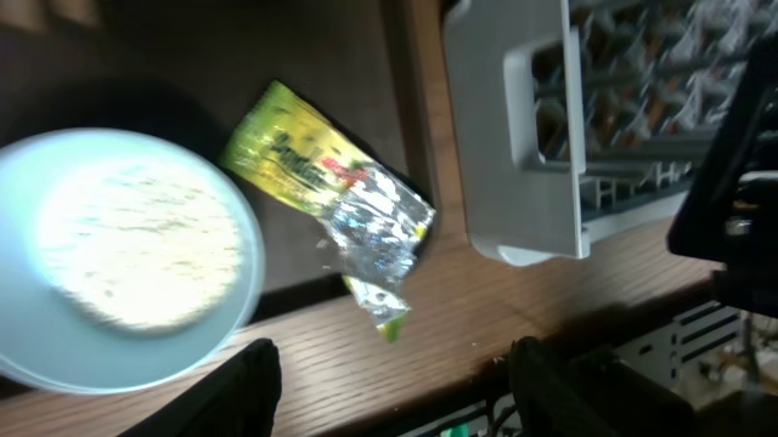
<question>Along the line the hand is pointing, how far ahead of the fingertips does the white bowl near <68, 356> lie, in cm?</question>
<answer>6.4 cm</answer>
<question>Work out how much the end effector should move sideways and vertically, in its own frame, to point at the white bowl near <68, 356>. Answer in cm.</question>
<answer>left: 14.9 cm, down: 6.5 cm</answer>
